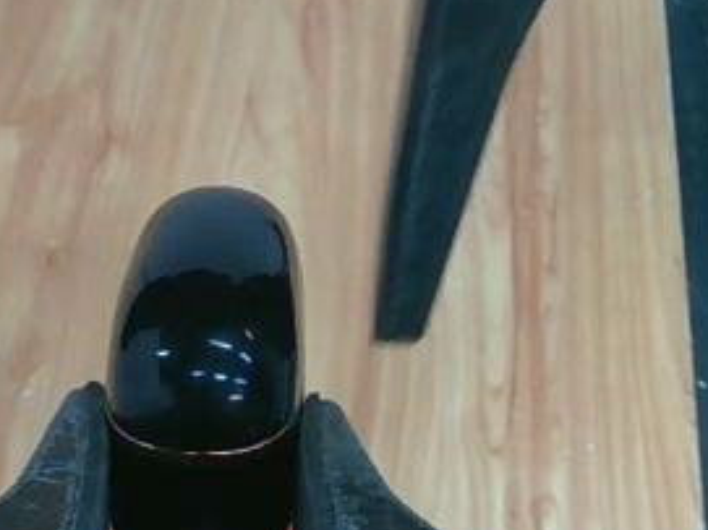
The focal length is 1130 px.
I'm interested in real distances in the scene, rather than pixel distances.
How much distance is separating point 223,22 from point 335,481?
1.497 ft

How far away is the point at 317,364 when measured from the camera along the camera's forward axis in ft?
1.473

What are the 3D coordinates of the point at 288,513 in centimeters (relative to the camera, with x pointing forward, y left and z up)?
(12.8, 0.8, -2.8)

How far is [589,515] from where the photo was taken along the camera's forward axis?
1.380ft

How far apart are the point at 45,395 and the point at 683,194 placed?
0.919ft

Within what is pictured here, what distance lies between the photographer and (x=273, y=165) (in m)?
0.498

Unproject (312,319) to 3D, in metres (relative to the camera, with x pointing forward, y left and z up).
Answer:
(0.460, 0.018, -0.022)

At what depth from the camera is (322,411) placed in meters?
0.137

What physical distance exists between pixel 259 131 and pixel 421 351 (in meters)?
0.129

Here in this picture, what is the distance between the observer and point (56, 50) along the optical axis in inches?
20.91

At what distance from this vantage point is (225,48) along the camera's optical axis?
533 mm

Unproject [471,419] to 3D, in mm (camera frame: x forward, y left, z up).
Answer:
(439, -43, -59)

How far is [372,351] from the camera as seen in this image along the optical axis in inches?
17.83

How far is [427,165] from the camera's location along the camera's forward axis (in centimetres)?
12.1

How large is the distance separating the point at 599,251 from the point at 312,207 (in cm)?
12.0

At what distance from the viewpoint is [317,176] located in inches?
19.56

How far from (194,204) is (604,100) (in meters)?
0.403

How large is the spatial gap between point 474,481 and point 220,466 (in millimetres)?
318
